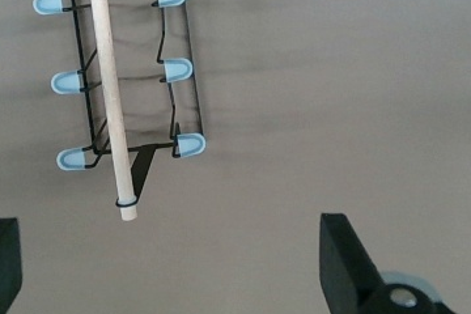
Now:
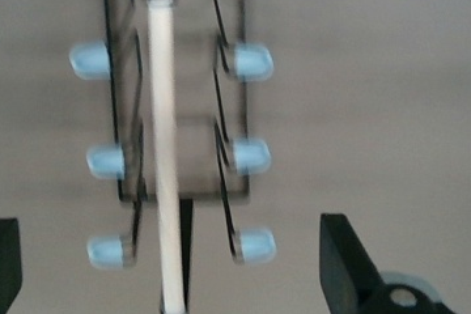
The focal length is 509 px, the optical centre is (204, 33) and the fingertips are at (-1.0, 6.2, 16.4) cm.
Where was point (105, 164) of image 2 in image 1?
[65, 85]
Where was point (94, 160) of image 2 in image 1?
[57, 85]
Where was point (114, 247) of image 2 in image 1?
[78, 155]
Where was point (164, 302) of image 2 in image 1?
[118, 194]
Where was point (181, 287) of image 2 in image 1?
[130, 179]
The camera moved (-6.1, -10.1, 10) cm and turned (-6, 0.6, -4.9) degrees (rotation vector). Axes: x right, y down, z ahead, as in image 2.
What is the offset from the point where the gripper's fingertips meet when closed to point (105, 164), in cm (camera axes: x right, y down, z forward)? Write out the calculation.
Match in image 1: (65, 85)
Lens distortion: small
Without the rotation = (65, 85) rotated by (6, -0.6, 4.9) degrees = (58, 19)
Shift in y = 19 − 164 = -145 px
Pixels from centre = 19 − 33 = -14 px
Depth = (focal length × move down − pixels from centre × move ahead) / shift = (509 × (-10.1) − (-14) × 10) / (-145) = (-5140.9 − (-140)) / (-145) = -5000.9 / (-145) = 34.5 cm
Right of the camera = (x − centre x) × depth / focal length = (105 − 204) × 34.5 / 509 = -6.7 cm
Down from the camera = (y − centre y) × depth / focal length = (164 − 33) × 34.5 / 509 = 8.9 cm
From the fingertips = (right, down, depth) − fingertips = (-6.7, 8.9, 34.5) − (-1.0, 6.2, 16.4) = (-5.7, 2.7, 18.1) cm
Between the fingers? no
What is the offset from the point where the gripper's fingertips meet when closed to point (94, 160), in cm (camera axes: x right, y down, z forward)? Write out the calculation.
Match in image 1: (57, 85)
Lens distortion: small
Without the rotation = (57, 85) rotated by (6, -0.6, 4.9) degrees = (50, 19)
Shift in y = 19 − 160 = -141 px
Pixels from centre = 19 − 33 = -14 px
Depth = (focal length × move down − pixels from centre × move ahead) / shift = (509 × (-10.1) − (-14) × 10) / (-141) = (-5140.9 − (-140)) / (-141) = -5000.9 / (-141) = 35.5 cm
Right of the camera = (x − centre x) × depth / focal length = (94 − 204) × 35.5 / 509 = -7.7 cm
Down from the camera = (y − centre y) × depth / focal length = (160 − 33) × 35.5 / 509 = 8.9 cm
From the fingertips = (right, down, depth) − fingertips = (-7.7, 8.9, 35.5) − (-1.0, 6.2, 16.4) = (-6.7, 2.7, 19.1) cm
Between the fingers? no
